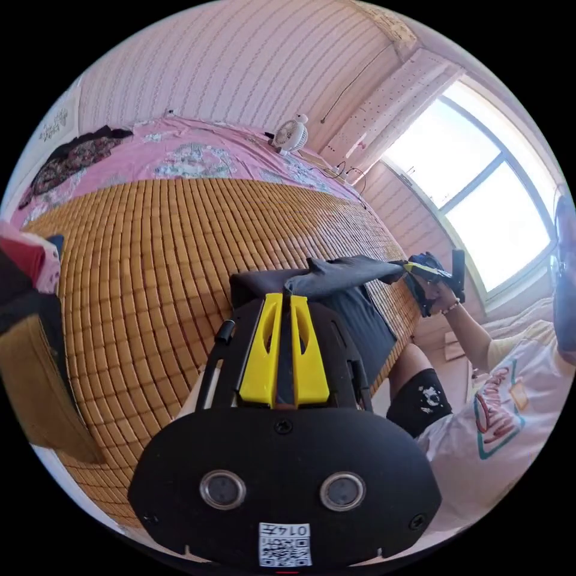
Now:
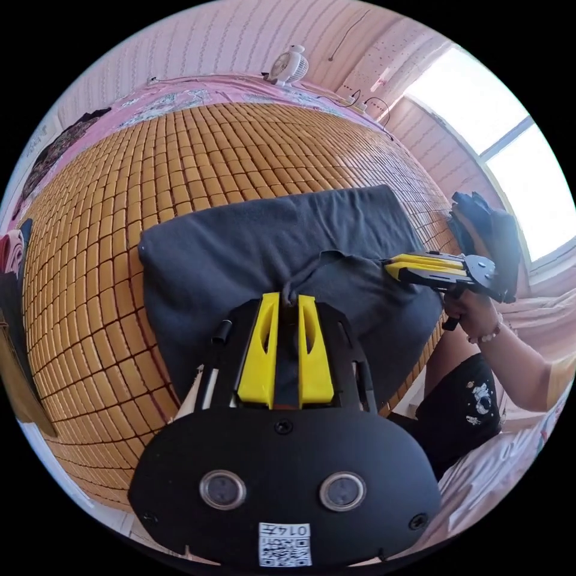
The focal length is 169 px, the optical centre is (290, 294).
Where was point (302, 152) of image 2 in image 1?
[310, 243]
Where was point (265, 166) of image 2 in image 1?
[292, 259]
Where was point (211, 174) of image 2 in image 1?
[263, 264]
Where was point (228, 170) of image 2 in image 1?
[272, 261]
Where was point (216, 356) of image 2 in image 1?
on the gripper
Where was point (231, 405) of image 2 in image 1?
on the gripper
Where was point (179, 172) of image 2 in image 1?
[241, 257]
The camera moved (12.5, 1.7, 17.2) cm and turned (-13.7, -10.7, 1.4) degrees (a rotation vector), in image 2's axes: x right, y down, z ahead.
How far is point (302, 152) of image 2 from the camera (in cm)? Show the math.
In image 1: (310, 243)
Lens distortion: too large to triangulate
Estimated depth: about 28.4 cm
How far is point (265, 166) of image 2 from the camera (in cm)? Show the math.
In image 1: (292, 259)
Lens distortion: too large to triangulate
Estimated depth: about 23.8 cm
